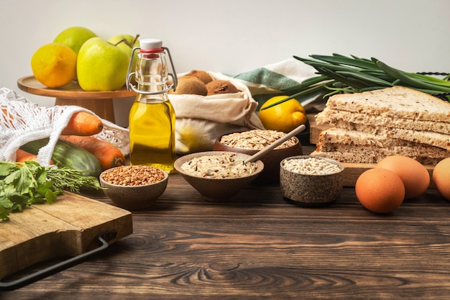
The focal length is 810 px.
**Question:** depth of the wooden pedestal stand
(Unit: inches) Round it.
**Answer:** 47 in

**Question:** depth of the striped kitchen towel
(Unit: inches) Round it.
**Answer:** 52 in

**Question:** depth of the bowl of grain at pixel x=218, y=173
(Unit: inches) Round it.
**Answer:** 40 in

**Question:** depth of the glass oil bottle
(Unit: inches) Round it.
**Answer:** 44 in

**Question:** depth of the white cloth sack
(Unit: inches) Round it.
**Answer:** 47 in

